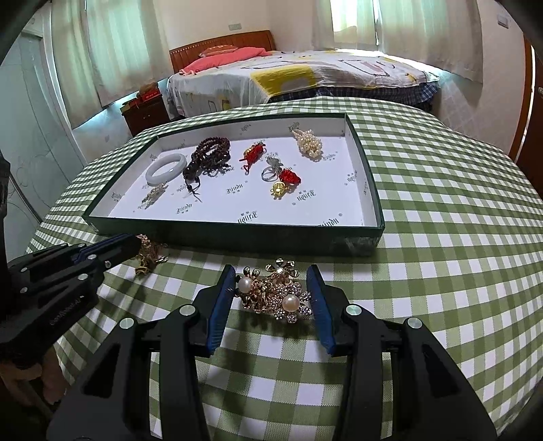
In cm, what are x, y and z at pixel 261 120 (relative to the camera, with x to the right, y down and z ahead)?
(-1.6, -14.5, 28.6)

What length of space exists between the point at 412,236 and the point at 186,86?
1529mm

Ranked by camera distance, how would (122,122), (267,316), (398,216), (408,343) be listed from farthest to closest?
(122,122), (398,216), (267,316), (408,343)

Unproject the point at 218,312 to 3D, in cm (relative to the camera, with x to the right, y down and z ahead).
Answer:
(-2.2, 3.9, 7.9)

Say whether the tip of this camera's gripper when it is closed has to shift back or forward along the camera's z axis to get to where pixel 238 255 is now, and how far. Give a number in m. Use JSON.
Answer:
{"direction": "forward", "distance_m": 0.035}

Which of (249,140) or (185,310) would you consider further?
(249,140)

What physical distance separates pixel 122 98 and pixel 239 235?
8.507ft

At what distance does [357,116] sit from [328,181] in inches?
7.88

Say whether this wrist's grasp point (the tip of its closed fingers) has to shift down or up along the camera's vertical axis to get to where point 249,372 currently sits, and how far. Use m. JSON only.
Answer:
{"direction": "down", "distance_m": 0.057}

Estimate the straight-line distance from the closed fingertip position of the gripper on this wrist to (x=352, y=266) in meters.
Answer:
0.060

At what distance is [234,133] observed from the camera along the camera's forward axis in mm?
304

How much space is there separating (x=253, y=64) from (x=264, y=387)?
3.504ft

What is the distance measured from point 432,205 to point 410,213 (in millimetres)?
35

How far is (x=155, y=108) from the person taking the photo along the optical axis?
66.00 inches

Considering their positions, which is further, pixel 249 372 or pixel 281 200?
pixel 281 200

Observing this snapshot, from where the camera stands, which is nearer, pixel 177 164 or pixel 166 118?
pixel 177 164

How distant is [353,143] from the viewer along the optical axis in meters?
0.216

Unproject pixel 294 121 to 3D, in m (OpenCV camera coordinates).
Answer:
(0.033, -0.140, 0.278)

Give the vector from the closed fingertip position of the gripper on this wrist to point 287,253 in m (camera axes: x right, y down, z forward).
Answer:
(0.011, -0.011, 0.024)

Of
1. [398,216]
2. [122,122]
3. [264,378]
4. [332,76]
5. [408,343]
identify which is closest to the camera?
[408,343]

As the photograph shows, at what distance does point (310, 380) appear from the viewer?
3.69 inches

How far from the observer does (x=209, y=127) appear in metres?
0.304

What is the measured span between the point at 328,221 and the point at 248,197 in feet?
0.273

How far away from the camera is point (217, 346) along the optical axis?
6.9 cm

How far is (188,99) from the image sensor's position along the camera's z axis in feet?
3.871

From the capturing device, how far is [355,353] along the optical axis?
0.171 feet

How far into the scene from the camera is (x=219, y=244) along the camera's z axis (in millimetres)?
160
